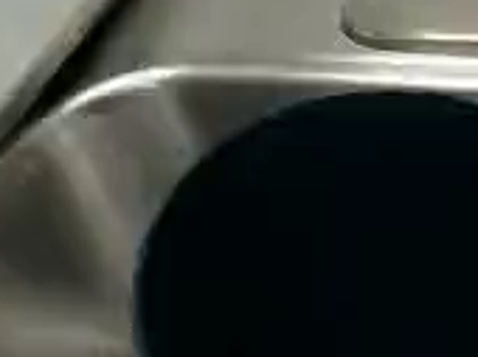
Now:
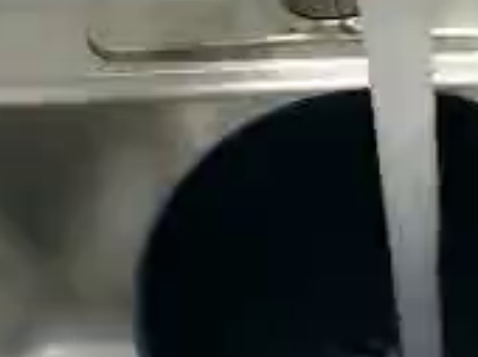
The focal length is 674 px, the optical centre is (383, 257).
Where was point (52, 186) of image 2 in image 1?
hidden
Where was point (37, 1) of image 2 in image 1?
out of view
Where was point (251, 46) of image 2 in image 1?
out of view
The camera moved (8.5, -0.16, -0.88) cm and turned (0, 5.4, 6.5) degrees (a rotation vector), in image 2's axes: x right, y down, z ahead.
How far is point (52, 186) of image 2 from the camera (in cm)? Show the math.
Match in image 1: hidden, so can't triangulate
Estimated depth ≈ 35.3 cm
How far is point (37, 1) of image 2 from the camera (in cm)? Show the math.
Match in image 1: out of view, so can't triangulate
Estimated depth ≈ 37.5 cm
